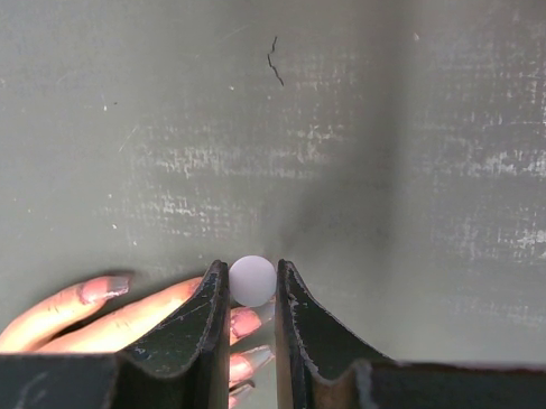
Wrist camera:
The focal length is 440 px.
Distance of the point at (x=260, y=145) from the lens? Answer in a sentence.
The camera is separated from the point at (x=260, y=145) by 165 mm.
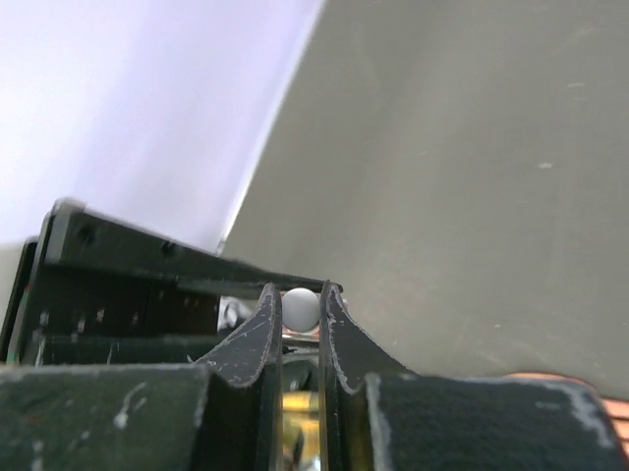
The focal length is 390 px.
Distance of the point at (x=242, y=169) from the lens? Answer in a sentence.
The camera is separated from the point at (x=242, y=169) by 863 mm.
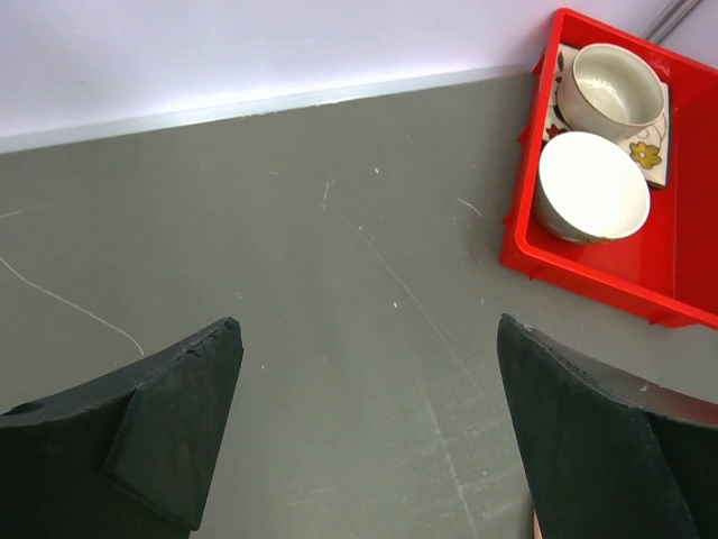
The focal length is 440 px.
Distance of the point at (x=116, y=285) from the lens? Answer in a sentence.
The camera is separated from the point at (x=116, y=285) by 482 mm.
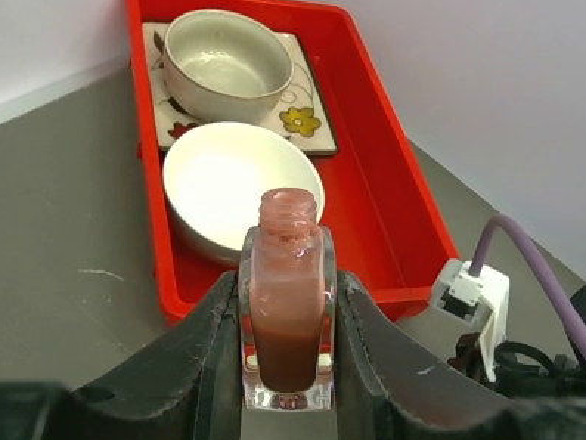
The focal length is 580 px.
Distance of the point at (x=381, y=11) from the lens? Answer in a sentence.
The camera is separated from the point at (x=381, y=11) by 764 mm.
